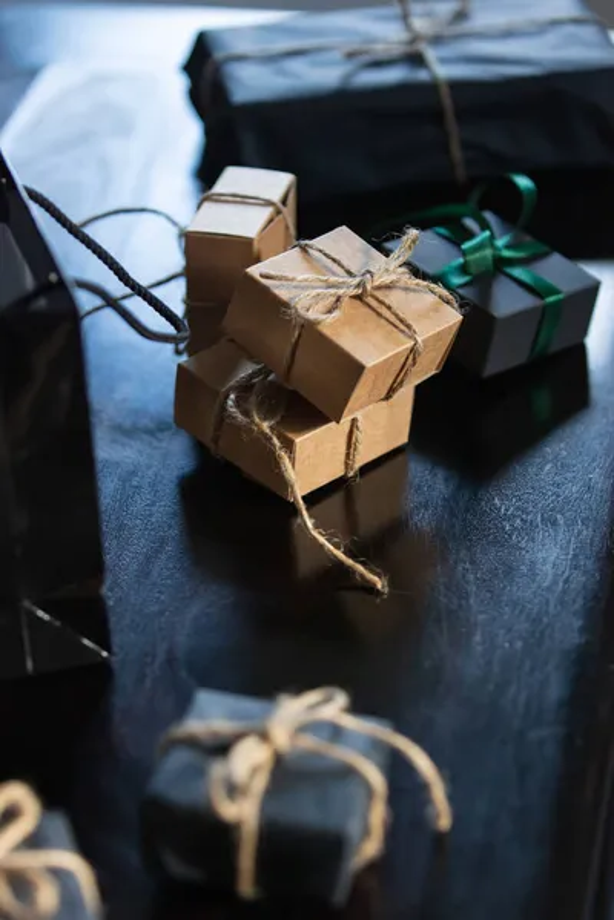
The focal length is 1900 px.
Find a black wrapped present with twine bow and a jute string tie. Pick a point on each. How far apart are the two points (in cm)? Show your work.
Black wrapped present with twine bow: pixel (278, 793), depth ≈ 63.8 cm
Jute string tie: pixel (286, 742), depth ≈ 64.4 cm
Difference across the image ≈ 1.6 cm
Depth difference = 64.4 - 63.8 = 0.6 cm
Distance = √(difference across the image² + depth difference²) = √(1.6² + 0.6²) = 1.7 cm
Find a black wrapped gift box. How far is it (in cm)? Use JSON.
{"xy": [287, 819], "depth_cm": 63.0}
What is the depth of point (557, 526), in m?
0.846
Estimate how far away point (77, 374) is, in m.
0.701
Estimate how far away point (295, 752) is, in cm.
65.1
